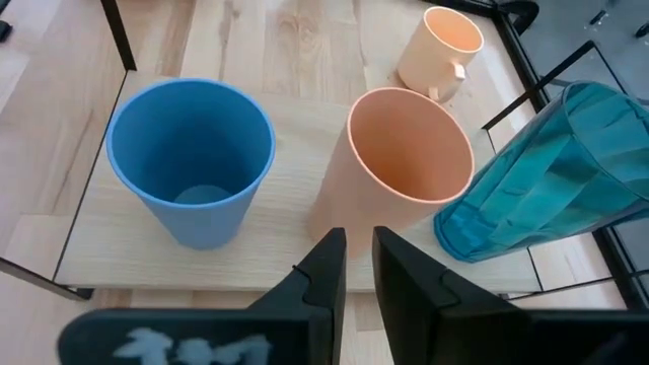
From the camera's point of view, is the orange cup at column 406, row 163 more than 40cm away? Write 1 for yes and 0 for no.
0
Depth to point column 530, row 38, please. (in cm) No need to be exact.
Somewhere near 240cm.
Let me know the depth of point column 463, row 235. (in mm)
Roughly 280mm.
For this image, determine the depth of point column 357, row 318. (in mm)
Roughly 295mm.
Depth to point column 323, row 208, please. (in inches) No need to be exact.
9in from the camera.
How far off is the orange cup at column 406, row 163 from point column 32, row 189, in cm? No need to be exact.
Best guess: 30cm.
